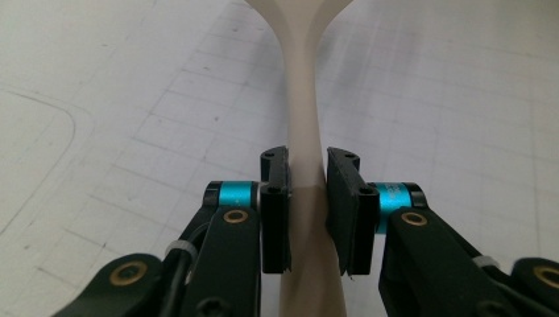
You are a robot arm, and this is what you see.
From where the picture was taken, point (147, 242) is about 13.8 centimeters away.
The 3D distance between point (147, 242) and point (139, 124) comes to 7.4 centimeters.
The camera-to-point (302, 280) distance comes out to 7.6 centimeters.
